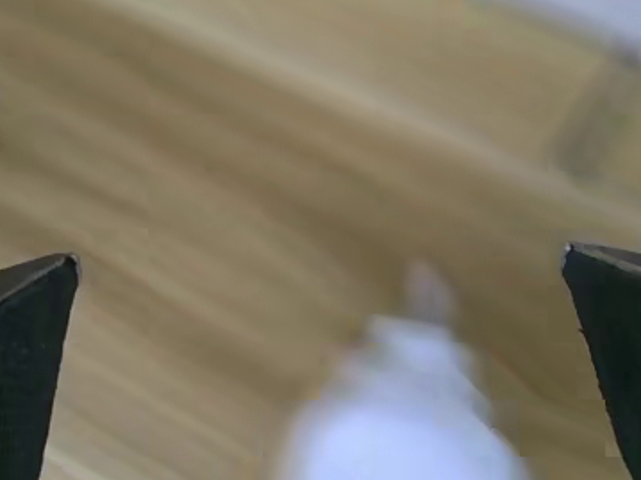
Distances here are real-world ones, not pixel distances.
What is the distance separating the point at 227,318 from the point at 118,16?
0.107 metres

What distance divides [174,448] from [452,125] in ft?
0.425

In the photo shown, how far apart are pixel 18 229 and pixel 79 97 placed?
4.7cm

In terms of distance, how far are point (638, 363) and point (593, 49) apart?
0.533ft

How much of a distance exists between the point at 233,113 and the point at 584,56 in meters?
0.112

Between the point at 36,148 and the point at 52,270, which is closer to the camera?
the point at 52,270

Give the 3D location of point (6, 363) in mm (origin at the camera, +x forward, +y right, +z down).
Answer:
(74, -34, 14)

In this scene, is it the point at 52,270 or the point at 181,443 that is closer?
the point at 52,270

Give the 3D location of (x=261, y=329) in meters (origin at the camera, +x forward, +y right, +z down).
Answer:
(0.212, -0.018, 0.027)

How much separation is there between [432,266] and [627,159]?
6.8cm

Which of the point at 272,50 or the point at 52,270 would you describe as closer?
the point at 52,270

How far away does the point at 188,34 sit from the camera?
225 millimetres

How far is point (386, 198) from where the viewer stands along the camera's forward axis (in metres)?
0.217

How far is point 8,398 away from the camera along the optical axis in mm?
75

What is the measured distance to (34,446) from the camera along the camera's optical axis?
0.082 m

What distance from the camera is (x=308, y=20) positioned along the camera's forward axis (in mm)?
225

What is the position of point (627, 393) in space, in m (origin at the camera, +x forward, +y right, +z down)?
(0.091, 0.038, 0.019)

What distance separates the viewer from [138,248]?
0.215 meters

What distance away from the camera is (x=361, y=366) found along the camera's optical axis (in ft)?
0.680

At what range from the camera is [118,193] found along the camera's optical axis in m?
0.218

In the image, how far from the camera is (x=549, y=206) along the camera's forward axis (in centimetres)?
21.7
